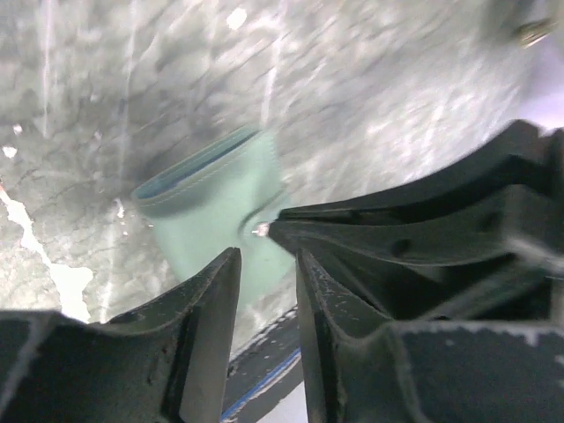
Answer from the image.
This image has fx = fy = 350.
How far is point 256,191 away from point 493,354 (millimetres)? approx. 165 mm
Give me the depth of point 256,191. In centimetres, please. approx. 19.0 cm
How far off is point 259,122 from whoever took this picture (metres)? approx. 0.196 m
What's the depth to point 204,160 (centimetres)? approx. 17.3 cm
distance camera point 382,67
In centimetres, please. approx. 25.2 cm
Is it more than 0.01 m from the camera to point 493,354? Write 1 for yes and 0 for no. 1
